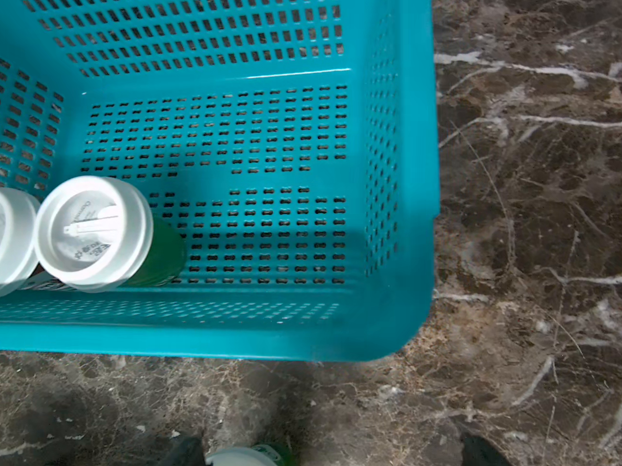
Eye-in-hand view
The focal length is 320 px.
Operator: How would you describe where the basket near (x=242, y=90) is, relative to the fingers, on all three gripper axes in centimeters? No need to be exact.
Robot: 8 cm to the left, 9 cm up, 27 cm forward
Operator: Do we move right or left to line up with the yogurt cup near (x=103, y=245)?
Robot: left
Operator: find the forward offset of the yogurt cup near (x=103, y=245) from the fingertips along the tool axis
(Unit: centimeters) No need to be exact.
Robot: 13 cm
